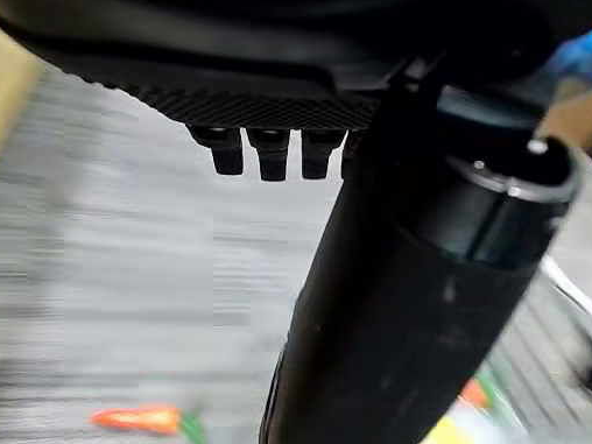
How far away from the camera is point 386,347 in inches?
2.41

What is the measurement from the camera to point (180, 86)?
0.06 meters

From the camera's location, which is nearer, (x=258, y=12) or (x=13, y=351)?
(x=258, y=12)

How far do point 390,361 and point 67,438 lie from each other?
0.69m

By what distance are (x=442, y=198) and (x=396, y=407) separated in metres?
0.04

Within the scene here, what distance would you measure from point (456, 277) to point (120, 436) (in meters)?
0.69

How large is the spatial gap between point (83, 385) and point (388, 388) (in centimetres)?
69.5

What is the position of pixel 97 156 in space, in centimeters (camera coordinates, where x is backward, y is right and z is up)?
(-91.3, -50.5, 16.7)

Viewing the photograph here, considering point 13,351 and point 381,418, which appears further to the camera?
point 13,351

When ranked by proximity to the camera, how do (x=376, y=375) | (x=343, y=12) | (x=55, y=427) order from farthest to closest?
(x=55, y=427), (x=376, y=375), (x=343, y=12)

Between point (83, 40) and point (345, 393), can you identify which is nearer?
point (83, 40)

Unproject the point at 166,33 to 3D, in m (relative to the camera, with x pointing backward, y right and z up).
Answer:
(-0.048, -0.017, 0.025)

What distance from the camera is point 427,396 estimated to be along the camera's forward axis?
66mm

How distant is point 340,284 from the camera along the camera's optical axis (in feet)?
0.20

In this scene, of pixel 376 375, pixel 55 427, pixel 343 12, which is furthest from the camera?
pixel 55 427

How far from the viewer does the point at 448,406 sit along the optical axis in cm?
6.9

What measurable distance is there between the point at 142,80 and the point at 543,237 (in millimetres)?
67

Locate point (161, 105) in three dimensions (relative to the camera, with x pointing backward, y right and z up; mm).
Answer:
(-78, -29, 26)

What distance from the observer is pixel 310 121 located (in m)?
0.08

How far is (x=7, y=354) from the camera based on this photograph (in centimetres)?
59.8

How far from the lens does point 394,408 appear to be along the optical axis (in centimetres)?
6.8

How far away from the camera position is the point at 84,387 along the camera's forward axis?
601mm

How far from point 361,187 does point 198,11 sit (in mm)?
33
